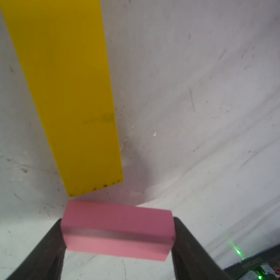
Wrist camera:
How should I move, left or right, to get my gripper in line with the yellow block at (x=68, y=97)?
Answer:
Left, that's it.
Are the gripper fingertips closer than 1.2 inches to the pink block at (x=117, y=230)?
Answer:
yep
